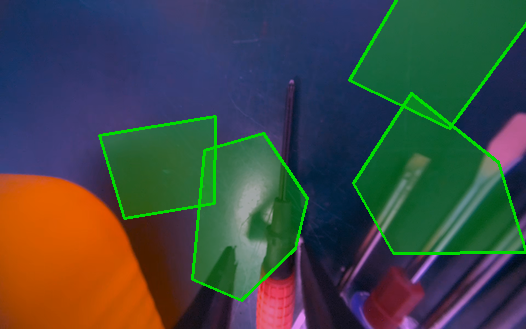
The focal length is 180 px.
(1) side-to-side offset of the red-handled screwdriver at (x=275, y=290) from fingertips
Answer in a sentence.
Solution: Relative to the jaws, the side-to-side position of the red-handled screwdriver at (x=275, y=290) is 0.6 cm to the right.
